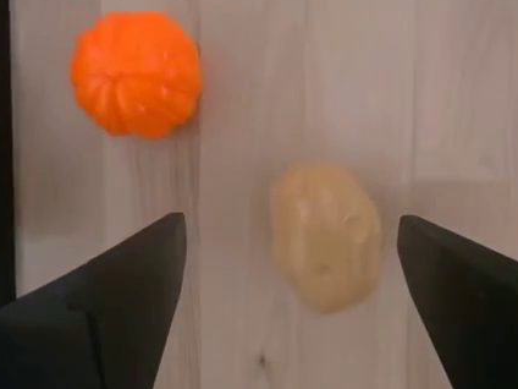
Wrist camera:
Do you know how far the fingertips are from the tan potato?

4.1 centimeters

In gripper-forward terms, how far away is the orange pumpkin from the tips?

5.7 centimeters

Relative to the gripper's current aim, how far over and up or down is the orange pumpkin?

5.8 centimeters to the left, 3.7 centimeters up

